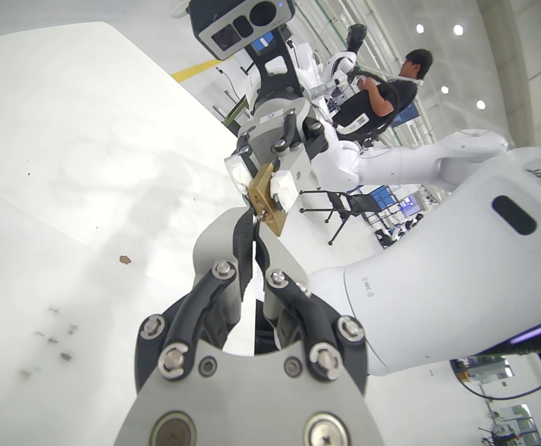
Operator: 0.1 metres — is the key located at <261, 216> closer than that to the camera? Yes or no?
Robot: no
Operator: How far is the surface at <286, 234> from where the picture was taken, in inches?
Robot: 81.0 inches from the camera.
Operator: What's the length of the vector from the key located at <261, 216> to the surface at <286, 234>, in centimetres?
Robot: Estimated: 194.8 centimetres.
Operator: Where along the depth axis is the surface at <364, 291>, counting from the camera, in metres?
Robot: The camera is 0.363 metres from the surface at <364, 291>.
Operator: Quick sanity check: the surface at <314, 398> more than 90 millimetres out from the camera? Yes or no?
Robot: no
